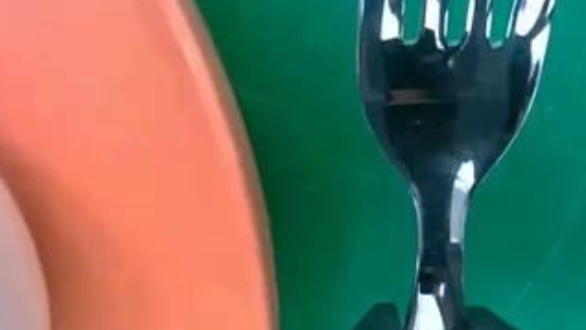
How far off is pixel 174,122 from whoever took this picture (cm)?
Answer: 12.6cm.
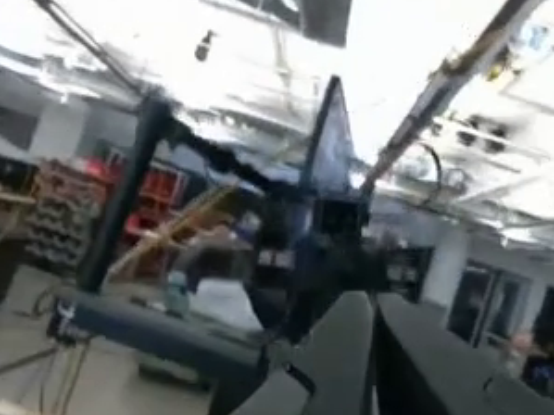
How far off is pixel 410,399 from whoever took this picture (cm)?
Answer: 7.8cm.
